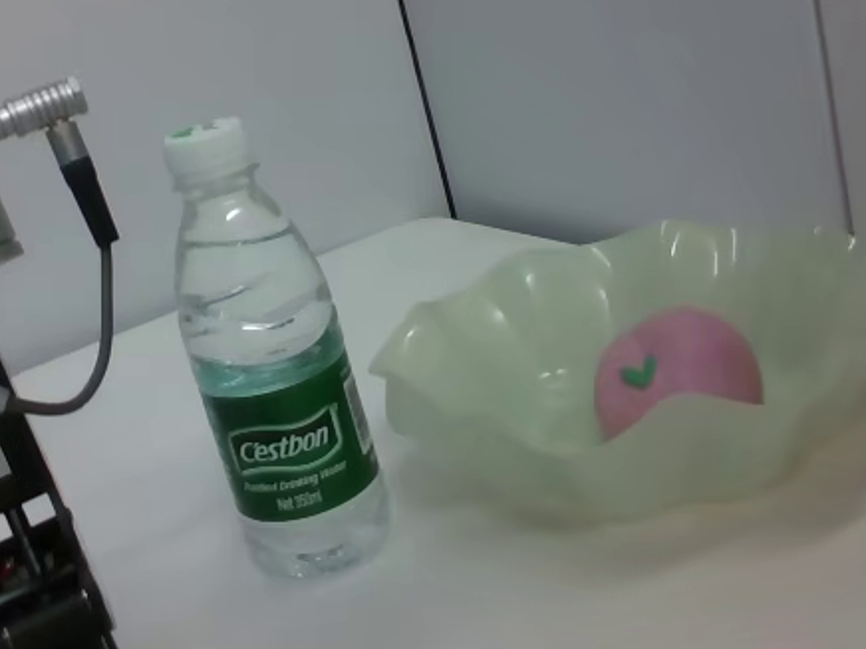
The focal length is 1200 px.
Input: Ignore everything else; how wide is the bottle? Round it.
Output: 6 centimetres.
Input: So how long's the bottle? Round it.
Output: 18 centimetres.
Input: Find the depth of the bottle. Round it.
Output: 44 centimetres.
